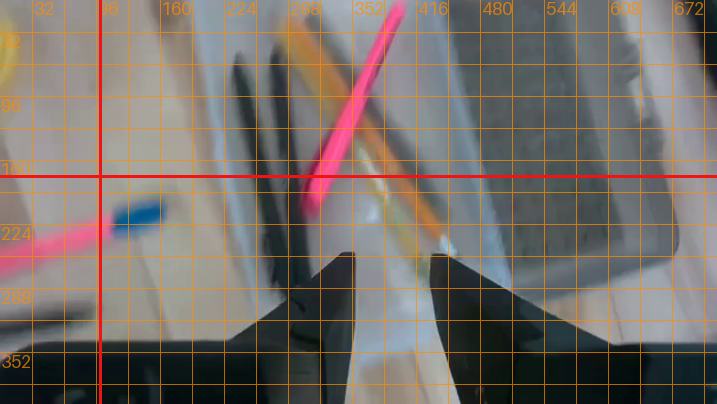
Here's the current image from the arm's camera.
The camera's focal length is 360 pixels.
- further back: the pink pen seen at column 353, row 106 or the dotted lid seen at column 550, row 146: the dotted lid
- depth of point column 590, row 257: 246mm
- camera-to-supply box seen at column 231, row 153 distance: 209mm
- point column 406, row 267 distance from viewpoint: 219mm
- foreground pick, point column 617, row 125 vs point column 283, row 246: point column 283, row 246
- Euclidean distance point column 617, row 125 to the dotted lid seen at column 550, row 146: 50mm
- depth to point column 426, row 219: 218mm
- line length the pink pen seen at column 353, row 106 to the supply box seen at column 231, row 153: 75mm
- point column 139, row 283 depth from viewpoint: 192mm
